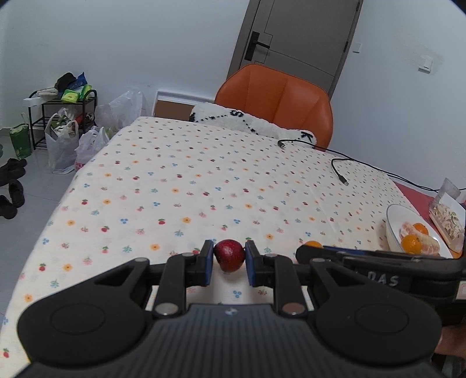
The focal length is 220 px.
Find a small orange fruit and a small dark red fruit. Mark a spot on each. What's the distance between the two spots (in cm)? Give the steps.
Small orange fruit: at (411, 246), depth ≈ 23.2 cm
Small dark red fruit: at (229, 252), depth ≈ 14.4 cm
Difference in the image plane ≈ 27.3 cm
Depth difference = 23.2 − 14.4 = 8.8 cm
Straight-line distance = √(difference in the image plane² + depth difference²) = √(27.3² + 8.8²) = 28.7 cm
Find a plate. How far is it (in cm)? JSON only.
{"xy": [398, 214], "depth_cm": 30.0}
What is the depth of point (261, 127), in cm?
75.7
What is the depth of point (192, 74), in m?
1.408
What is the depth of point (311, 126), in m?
0.782
